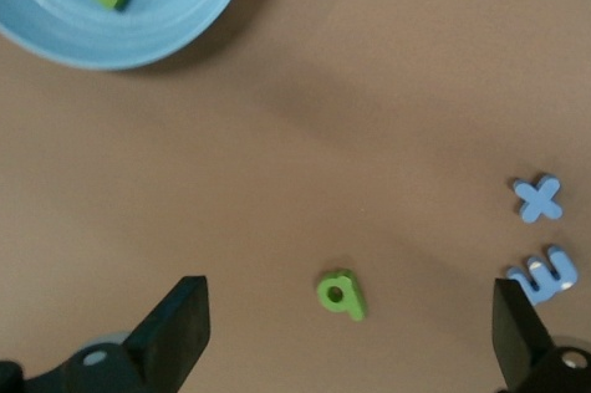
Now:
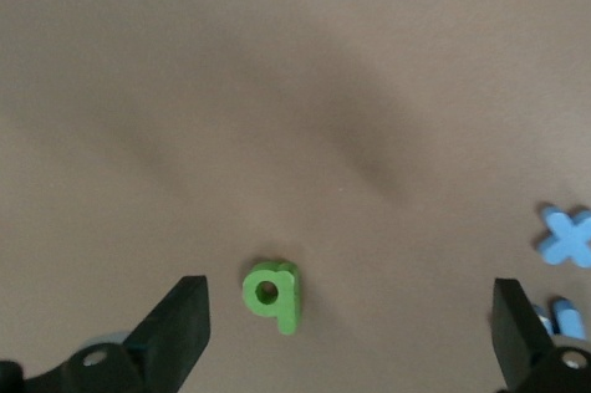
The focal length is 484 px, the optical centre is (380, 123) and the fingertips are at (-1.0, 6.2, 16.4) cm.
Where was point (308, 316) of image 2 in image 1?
[370, 304]
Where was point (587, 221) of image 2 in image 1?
[546, 184]
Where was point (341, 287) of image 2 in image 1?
[386, 278]
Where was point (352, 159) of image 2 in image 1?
[364, 185]
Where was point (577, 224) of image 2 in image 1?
[539, 188]
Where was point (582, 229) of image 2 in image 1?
[544, 190]
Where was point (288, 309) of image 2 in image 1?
[353, 302]
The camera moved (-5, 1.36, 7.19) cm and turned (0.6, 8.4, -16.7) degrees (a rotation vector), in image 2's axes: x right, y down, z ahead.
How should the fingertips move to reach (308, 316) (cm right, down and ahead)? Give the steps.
Match in image 1: (370, 304)
Lens distortion: small
Corrected for the turn = (370, 304) rotated by (-0.6, -8.4, 16.7) degrees = (245, 293)
Parallax in x = 245 - 308 = -63 px
Pixels from centre = 245 - 380 = -135 px
Depth = (focal length × move right - pixels from centre × move ahead) / parallax = (484 × (-5) - (-135) × 7.19) / (-63) = (-2420 - (-970.65)) / (-63) = -1449.35 / (-63) = 23.0 cm
Right of the camera = (x - centre x) × depth / focal length = (308 - 380) × 23.0 / 484 = -3.4 cm
Down from the camera = (y - centre y) × depth / focal length = (316 - 123) × 23.0 / 484 = 9.2 cm
Offset = (right, down, depth) - fingertips = (-3.4, 9.2, 23.0) - (-1.0, 6.2, 16.4) = (-2.4, 3.0, 6.6) cm
Between the fingers? no
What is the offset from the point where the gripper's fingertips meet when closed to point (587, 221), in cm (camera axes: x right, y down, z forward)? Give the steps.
Match in image 1: (546, 184)
Lens distortion: small
Corrected for the turn = (546, 184) rotated by (-0.6, -8.4, 16.7) degrees = (447, 220)
Parallax in x = 447 - 587 = -140 px
Pixels from centre = 447 - 380 = 67 px
Depth = (focal length × move right - pixels from centre × move ahead) / parallax = (484 × (-5) - 67 × 7.19) / (-140) = (-2420 - 481.73) / (-140) = -2901.73 / (-140) = 20.7 cm
Right of the camera = (x - centre x) × depth / focal length = (587 - 380) × 20.7 / 484 = 8.9 cm
Down from the camera = (y - centre y) × depth / focal length = (221 - 123) × 20.7 / 484 = 4.2 cm
Offset = (right, down, depth) - fingertips = (8.9, 4.2, 20.7) - (-1.0, 6.2, 16.4) = (9.9, -2.0, 4.3) cm
Between the fingers? no
